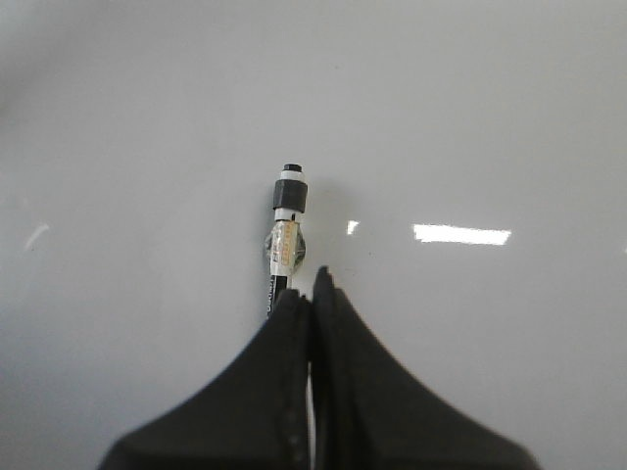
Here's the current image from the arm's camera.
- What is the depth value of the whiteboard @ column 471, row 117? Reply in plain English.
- The whiteboard @ column 471, row 117 sits about 37.5 centimeters away.
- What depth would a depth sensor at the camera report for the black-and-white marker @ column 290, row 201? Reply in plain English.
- Roughly 33.9 centimeters.
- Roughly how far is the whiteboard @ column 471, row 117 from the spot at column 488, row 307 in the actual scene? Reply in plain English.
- Around 14.6 centimeters, point to point.
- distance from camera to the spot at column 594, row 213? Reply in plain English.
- Estimated at 36.8 centimeters.
